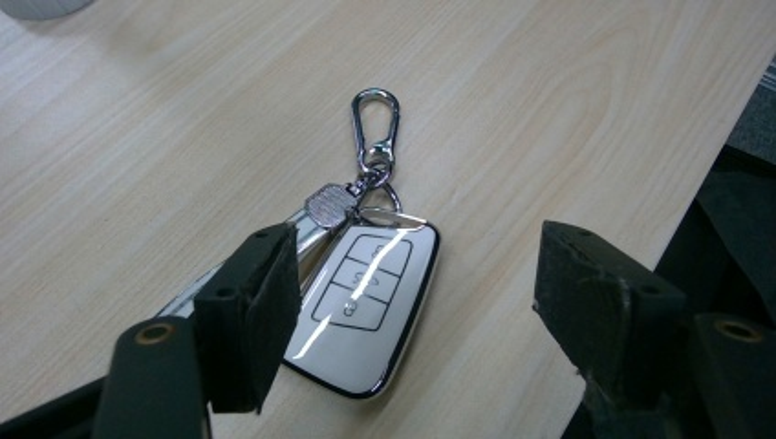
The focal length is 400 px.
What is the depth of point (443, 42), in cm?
20.1
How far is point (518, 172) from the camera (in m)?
0.172
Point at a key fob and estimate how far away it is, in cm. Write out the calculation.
Pixel: (365, 295)
Edge pixels: (313, 280), (415, 320)
Size in the image = √((415 - 313)² + (320 - 280)²) = 110 px
Real size ≈ 3.9 cm
Distance = focal length × real size / size in the image = 400 × 3.9 / 110 = 14.2 cm
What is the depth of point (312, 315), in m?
0.136
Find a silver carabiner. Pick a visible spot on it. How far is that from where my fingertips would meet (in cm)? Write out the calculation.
Where the fingertips would meet: pixel (422, 246), depth ≈ 11.4 cm
Silver carabiner: pixel (376, 160), depth ≈ 17.1 cm
Ahead = object depth - fingertip depth = 17.1 - 11.4 = 5.7 cm
Right of the fingertips ≈ -1.5 cm
Down from the fingertips ≈ -3.3 cm
Distance = √(ahead² + right² + down²) = √(5.7² + (-1.5)² + (-3.3)²) = 6.8 cm
